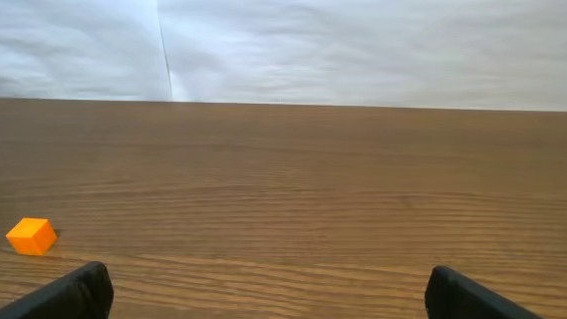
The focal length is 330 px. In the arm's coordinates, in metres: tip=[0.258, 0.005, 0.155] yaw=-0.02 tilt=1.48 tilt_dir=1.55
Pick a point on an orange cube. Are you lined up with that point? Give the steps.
Orange cube: at (31, 236)
Going straight down, the gripper lands: below the picture
Offset right in the picture ≈ -0.233 m
Offset up in the picture ≈ 0.162 m
Picture right, in the arm's axes = (cos(yaw), sin(yaw)) = (cos(-0.02), sin(-0.02)) = (1.000, -0.020)
Picture up, in the arm's axes = (-sin(yaw), cos(yaw)) = (0.020, 1.000)
Move = offset right × picture right + offset up × picture up = -0.233 × (1.000, -0.020) + 0.162 × (0.020, 1.000) = (-0.230, 0.167) m
New position = tip + move = (0.258, 0.005) + (-0.230, 0.167) = (0.028, 0.172) m
Distance to move = √((-0.230)² + 0.167²) = 0.284 m
Lined up (within 0.02 m)? 0.284 ≥ 0.02, so no
